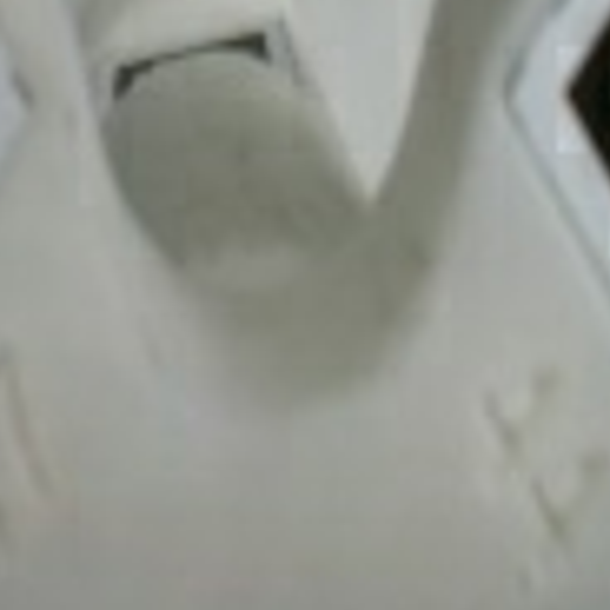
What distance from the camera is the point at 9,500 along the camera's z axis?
0.194 feet

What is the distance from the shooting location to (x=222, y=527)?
0.06 m

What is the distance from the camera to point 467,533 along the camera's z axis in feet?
0.21

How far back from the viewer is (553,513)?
64 millimetres

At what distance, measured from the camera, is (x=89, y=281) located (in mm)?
57

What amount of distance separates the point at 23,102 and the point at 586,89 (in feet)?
0.10

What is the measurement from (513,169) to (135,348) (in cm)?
2.1

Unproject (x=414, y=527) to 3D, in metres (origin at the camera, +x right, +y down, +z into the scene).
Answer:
(0.006, 0.007, 0.063)

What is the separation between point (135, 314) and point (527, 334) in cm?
2.2

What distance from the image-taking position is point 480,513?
63 mm

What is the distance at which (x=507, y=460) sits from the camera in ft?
0.20

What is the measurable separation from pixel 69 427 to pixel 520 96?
2.7cm

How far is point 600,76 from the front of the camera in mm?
56

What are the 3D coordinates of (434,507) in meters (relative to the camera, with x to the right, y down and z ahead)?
(0.007, 0.007, 0.063)

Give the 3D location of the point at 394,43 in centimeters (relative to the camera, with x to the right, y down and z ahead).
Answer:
(1.5, -2.5, 18.0)

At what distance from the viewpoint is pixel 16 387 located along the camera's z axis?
0.06 metres
